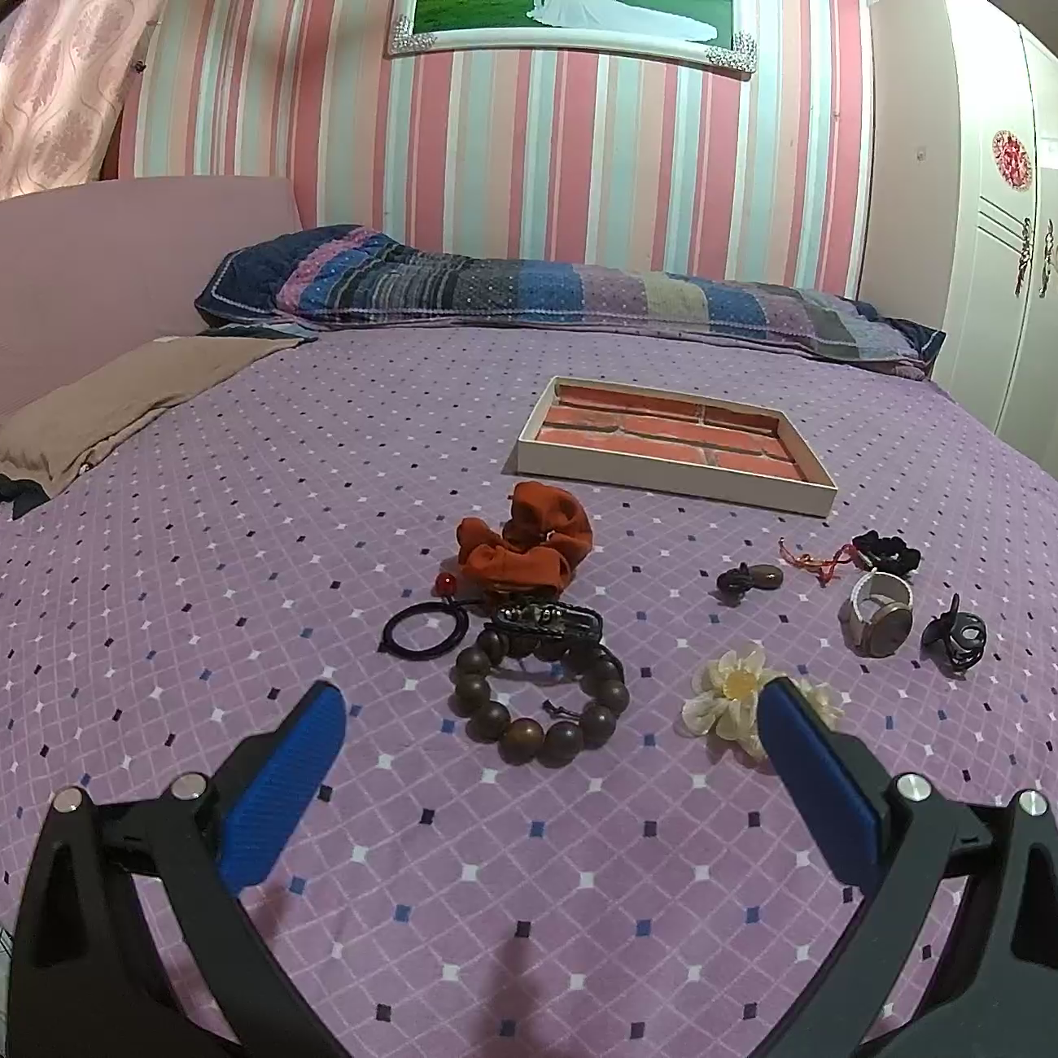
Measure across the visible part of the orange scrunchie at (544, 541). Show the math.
Real span: about 9.4 cm
Edges: (456, 536), (591, 538)
Apparent span = sqrt((591 - 456)^2 + (538 - 536)^2) = 135 px
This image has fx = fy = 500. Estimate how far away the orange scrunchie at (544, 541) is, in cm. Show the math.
Distance from the camera = focal length * real span / apparent span = 500 * 9.4 / 135 = 34.8 cm
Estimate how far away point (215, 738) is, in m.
0.213
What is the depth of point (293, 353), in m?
0.927
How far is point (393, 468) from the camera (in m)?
0.497
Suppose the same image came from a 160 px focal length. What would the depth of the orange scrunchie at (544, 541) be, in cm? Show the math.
Distance from the camera = focal length * real span / apparent span = 160 * 9.4 / 135 = 11.1 cm
